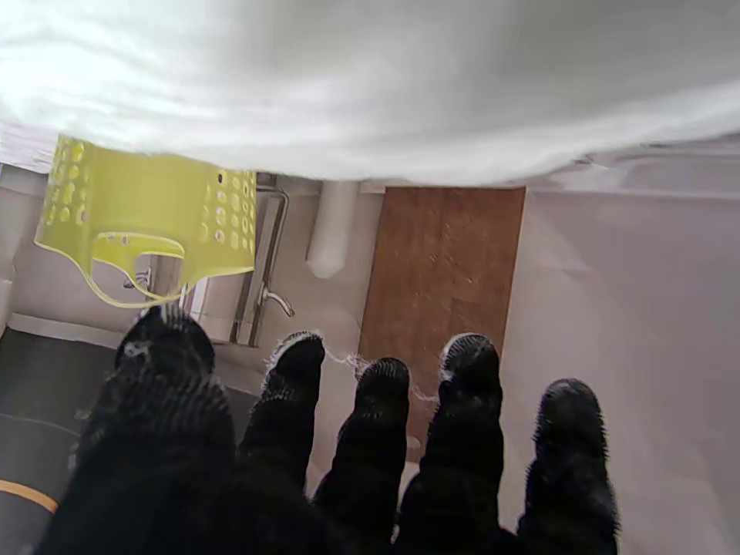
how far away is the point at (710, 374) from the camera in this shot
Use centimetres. 37.4
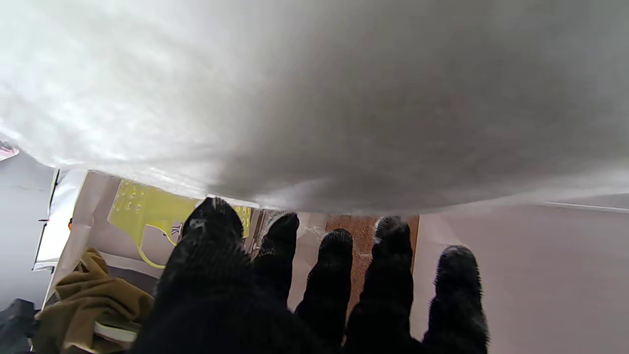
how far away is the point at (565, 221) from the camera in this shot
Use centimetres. 35.5
